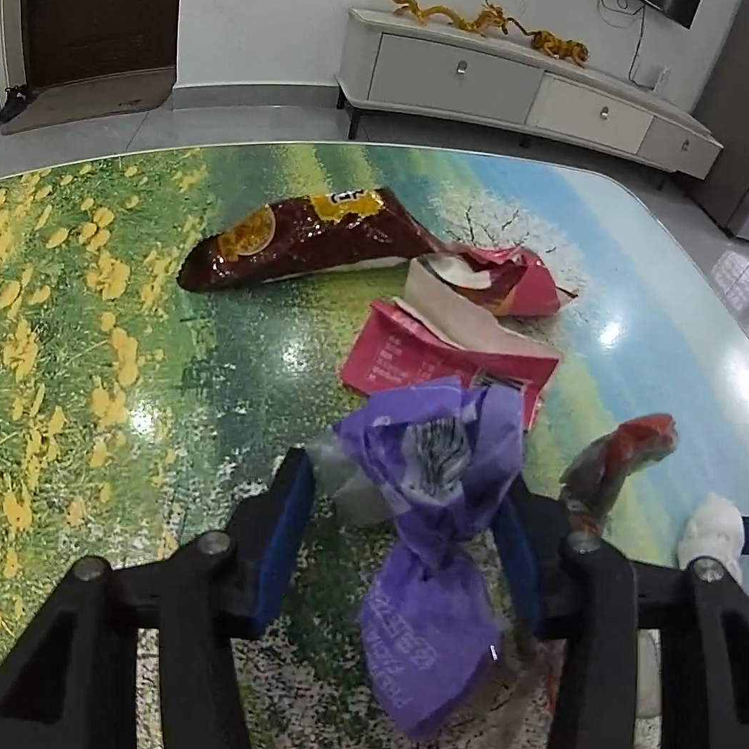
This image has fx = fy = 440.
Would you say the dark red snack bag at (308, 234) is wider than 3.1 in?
No.
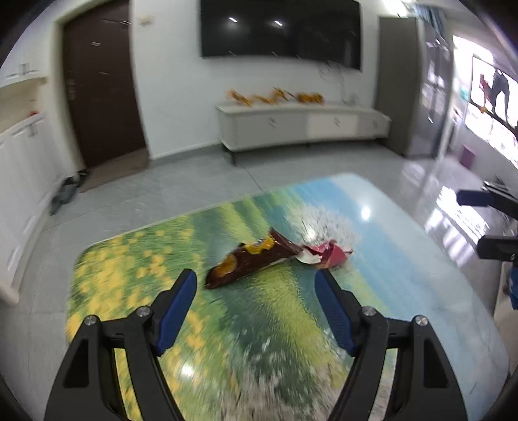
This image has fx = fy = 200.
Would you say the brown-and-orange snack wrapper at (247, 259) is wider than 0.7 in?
Yes.
